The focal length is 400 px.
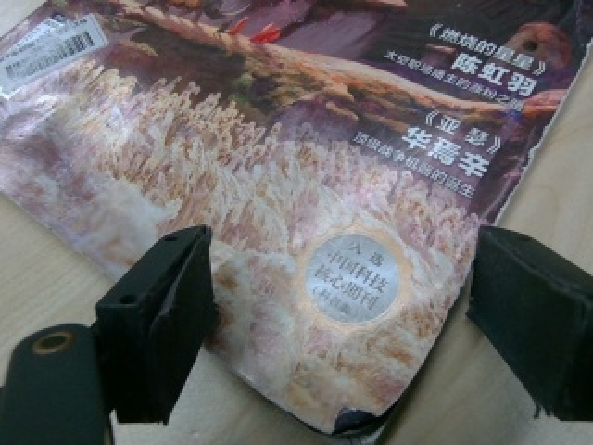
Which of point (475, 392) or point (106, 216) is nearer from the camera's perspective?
point (475, 392)

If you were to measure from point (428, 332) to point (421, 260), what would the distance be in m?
0.02

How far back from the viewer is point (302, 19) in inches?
5.81

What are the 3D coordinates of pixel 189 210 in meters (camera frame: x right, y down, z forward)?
(-0.033, -0.004, 0.126)

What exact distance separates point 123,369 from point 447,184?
0.313ft

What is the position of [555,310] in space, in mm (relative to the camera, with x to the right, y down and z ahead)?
(43, 15, 65)

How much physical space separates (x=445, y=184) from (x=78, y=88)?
0.14 m

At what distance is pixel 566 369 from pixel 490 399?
0.04 meters

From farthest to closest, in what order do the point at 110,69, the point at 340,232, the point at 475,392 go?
the point at 110,69 > the point at 340,232 > the point at 475,392

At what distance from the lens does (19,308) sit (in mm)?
120

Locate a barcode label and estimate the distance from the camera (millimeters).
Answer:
(43,50), 163 millimeters

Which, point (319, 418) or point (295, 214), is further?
point (295, 214)

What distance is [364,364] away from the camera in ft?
0.34

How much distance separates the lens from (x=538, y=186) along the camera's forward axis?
0.376 feet

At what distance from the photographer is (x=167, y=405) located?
0.229ft

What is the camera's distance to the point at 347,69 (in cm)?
13.8

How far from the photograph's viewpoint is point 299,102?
135mm

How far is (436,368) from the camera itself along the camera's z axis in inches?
3.95
